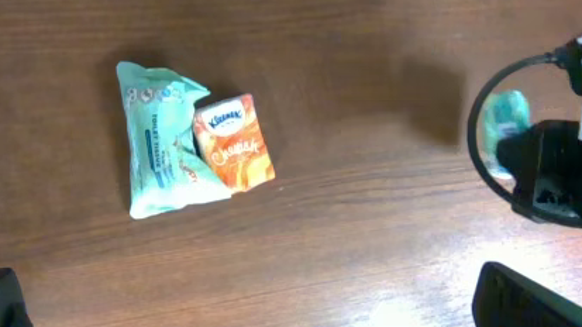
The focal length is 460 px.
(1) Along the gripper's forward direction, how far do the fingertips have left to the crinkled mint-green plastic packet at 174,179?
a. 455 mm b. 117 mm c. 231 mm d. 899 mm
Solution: c. 231 mm
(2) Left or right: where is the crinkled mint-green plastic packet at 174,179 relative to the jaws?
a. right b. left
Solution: b. left
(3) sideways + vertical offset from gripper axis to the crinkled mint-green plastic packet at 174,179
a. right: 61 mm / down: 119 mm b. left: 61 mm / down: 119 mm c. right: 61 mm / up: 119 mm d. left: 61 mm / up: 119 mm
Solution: b. left: 61 mm / down: 119 mm
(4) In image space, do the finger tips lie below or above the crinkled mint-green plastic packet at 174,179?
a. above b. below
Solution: b. below
